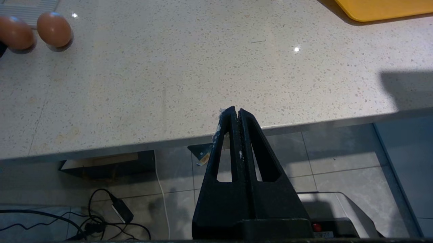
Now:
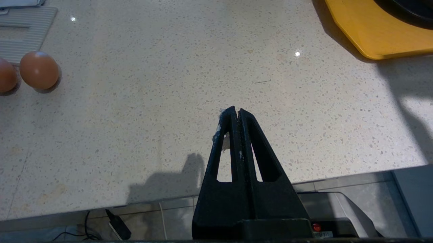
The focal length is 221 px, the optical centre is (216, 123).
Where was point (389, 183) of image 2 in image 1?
[385, 167]
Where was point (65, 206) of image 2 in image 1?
[79, 145]
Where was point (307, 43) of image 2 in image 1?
[299, 9]
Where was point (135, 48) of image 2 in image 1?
[141, 13]
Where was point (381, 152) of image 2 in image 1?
[366, 100]
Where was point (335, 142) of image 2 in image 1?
[323, 91]
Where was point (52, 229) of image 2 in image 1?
[57, 210]
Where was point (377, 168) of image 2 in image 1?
[362, 113]
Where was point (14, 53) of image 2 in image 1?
[30, 18]
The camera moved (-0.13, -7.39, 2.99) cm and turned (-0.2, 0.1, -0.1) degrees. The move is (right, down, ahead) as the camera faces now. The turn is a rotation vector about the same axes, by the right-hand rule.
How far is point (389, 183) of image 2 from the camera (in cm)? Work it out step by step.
In image 1: (385, 167)
Lens distortion: small
Without the rotation = (385, 167) rotated by (0.2, -0.1, 0.1) degrees = (384, 166)
Parallax in y = 166 − 183 = -17 px
Pixels from centre = 166 − 123 = 43 px
Depth = (focal length × move down − pixels from centre × move ahead) ÷ parallax = (221 × (-7.39) − 43 × 2.99) ÷ (-17) = (-1633.19 − 128.57) ÷ (-17) = -1761.76 ÷ (-17) = 103.6 cm
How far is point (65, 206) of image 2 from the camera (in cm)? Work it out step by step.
In image 1: (79, 145)
Lens distortion: small
Without the rotation = (79, 145) rotated by (0.2, -0.1, 0.1) degrees = (78, 144)
Parallax in y = 144 − 206 = -62 px
Pixels from centre = 144 − 123 = 21 px
Depth = (focal length × move down − pixels from centre × move ahead) ÷ parallax = (221 × (-7.39) − 21 × 2.99) ÷ (-62) = (-1633.19 − 62.79) ÷ (-62) = -1695.98 ÷ (-62) = 27.4 cm
